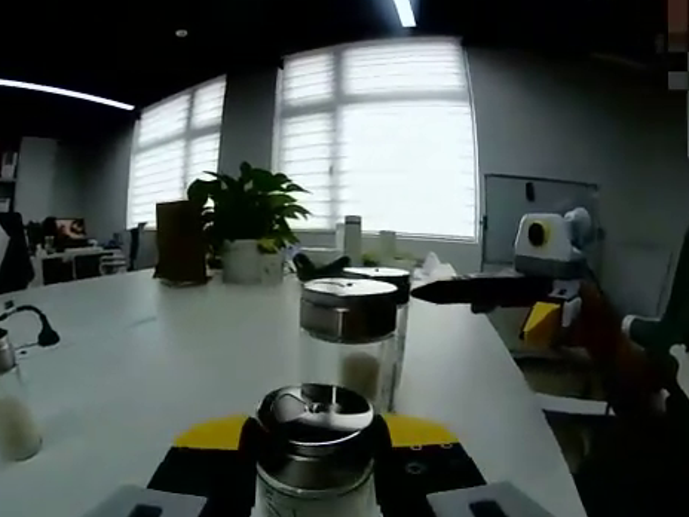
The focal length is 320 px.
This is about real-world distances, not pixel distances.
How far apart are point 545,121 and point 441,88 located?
870 millimetres

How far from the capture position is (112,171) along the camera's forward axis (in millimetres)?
3416

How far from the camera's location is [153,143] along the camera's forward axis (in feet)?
10.496

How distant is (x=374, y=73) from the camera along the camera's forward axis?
2.332 meters

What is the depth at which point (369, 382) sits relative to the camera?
0.158 m

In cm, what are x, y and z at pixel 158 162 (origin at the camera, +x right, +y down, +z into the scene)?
(-220.9, -120.2, 317.8)

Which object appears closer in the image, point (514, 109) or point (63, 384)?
point (63, 384)

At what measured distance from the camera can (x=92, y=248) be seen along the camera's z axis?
7.164ft

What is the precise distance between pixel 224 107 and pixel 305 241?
1.671 m

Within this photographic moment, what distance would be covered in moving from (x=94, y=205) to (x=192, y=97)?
2.339 m

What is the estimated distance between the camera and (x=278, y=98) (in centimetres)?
259.3

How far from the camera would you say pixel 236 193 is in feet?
2.818

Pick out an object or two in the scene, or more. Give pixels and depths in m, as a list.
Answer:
- small seasoning bottle [311,485]: 0.087 m
- metal cap [317,418]: 0.098 m
- white table [129,360]: 0.294 m

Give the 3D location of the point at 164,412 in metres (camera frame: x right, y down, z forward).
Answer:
(-0.150, 0.128, 0.208)

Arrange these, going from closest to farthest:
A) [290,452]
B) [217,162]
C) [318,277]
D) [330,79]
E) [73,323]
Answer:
[290,452]
[73,323]
[318,277]
[330,79]
[217,162]

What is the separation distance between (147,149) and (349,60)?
2.686m

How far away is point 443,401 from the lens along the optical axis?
10.38 inches

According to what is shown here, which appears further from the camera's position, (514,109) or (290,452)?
(514,109)
